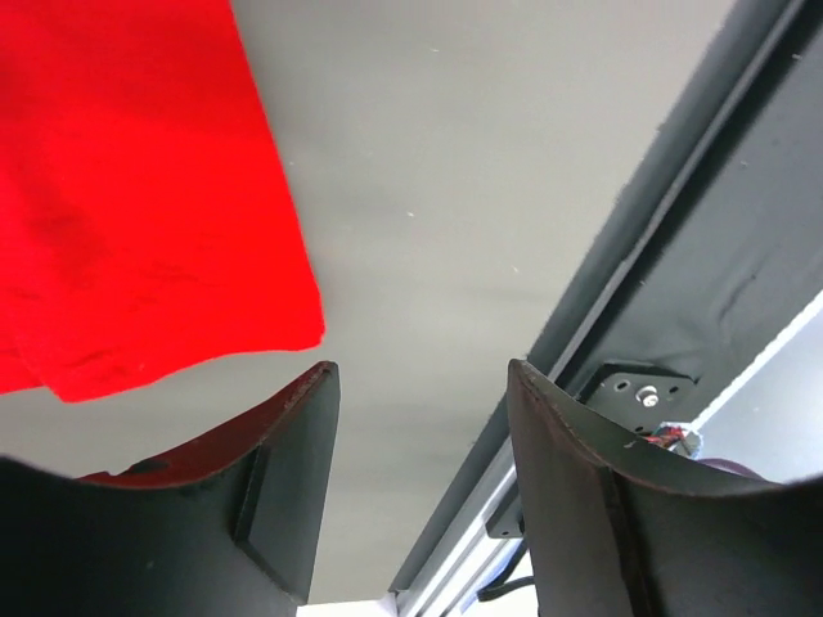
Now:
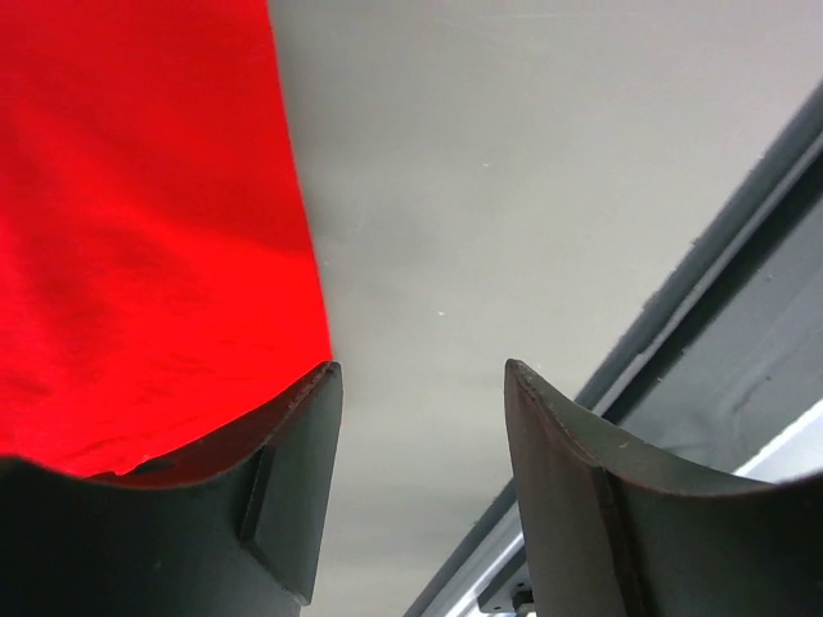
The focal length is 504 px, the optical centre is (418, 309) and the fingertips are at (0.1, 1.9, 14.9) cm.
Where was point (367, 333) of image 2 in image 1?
[340, 237]
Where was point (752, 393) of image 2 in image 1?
[739, 295]
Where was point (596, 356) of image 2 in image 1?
[573, 256]
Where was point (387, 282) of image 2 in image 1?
[357, 185]
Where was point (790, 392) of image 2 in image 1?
[779, 292]
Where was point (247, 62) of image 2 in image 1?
out of view
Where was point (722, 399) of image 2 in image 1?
[708, 302]
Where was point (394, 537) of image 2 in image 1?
[393, 463]
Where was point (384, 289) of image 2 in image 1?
[354, 193]
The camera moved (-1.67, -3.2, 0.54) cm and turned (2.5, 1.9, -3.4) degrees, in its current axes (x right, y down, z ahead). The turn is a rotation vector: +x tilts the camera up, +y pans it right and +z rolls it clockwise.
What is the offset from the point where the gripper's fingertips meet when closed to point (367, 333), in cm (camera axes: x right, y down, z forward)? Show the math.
Same point in image 1: (340, 237)
Lens distortion: small
With the camera's turn undone = (340, 237) rotated by (-2.5, -1.9, 3.4) degrees = (327, 254)
Shift in y = 254 - 333 = -79 px
Pixels from centre = 254 - 309 = -55 px
Depth = (focal length × move down - pixels from centre × move ahead) / shift = (504 × (-3.2) - (-55) × 0.54) / (-79) = (-1612.8 - (-29.7)) / (-79) = -1583.1 / (-79) = 20.0 cm
Right of the camera = (x - centre x) × depth / focal length = (367 - 418) × 20.0 / 504 = -2.0 cm
Down from the camera = (y - centre y) × depth / focal length = (333 - 309) × 20.0 / 504 = 1.0 cm
From the fingertips = (right, down, depth) - fingertips = (-2.0, 1.0, 20.0) - (0.1, 1.9, 14.9) = (-2.1, -0.9, 5.1) cm
Between the fingers? no
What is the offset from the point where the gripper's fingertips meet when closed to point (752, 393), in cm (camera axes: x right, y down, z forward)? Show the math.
Same point in image 1: (739, 295)
Lens distortion: small
With the camera's turn undone = (739, 295) rotated by (-2.5, -1.9, 3.4) degrees = (716, 335)
Shift in y = 335 - 393 = -58 px
Pixels from centre = 335 - 309 = 26 px
Depth = (focal length × move down - pixels from centre × move ahead) / shift = (504 × (-3.2) - 26 × 0.54) / (-58) = (-1612.8 - 14.04) / (-58) = -1626.84 / (-58) = 28.0 cm
Right of the camera ≈ 18.9 cm
Down from the camera ≈ 4.8 cm
From the fingertips = (right, down, depth) - fingertips = (18.9, 4.8, 28.0) - (0.1, 1.9, 14.9) = (18.8, 2.9, 13.1) cm
Between the fingers? no
